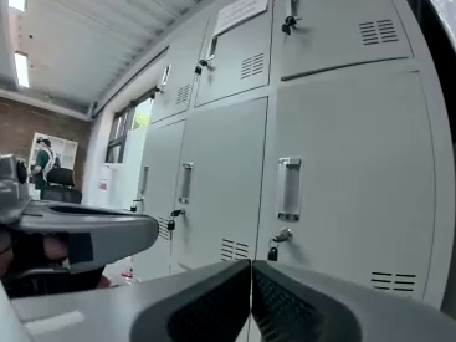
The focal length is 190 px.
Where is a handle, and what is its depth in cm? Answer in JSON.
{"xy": [288, 187], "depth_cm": 31.9}
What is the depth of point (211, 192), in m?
0.43
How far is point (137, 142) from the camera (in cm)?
264.5
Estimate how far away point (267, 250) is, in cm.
33.9
